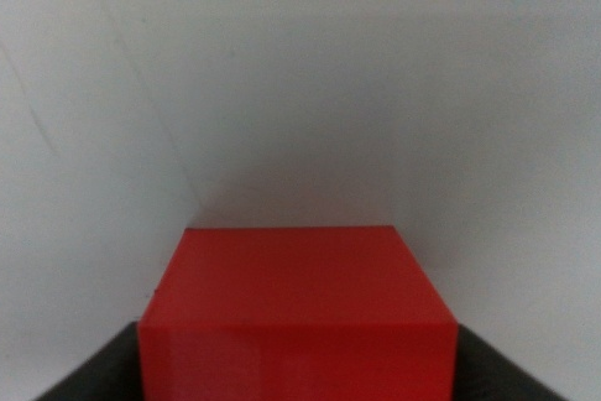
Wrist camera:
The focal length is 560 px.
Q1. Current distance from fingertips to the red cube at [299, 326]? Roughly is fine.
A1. 0.03 meters

